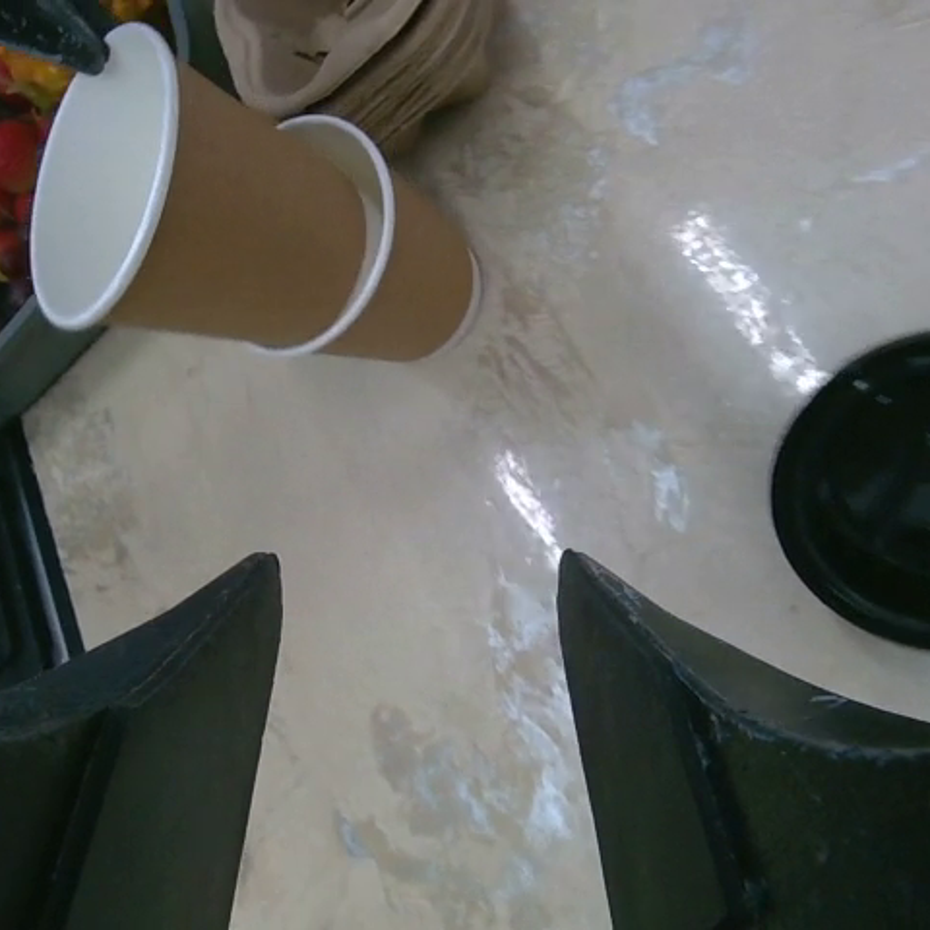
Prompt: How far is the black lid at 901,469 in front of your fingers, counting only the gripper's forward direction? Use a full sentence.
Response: Only counting the approach direction, the black lid at 901,469 is forward of the fingertip plane by 6.2 cm.

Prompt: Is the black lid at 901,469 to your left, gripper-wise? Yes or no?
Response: no

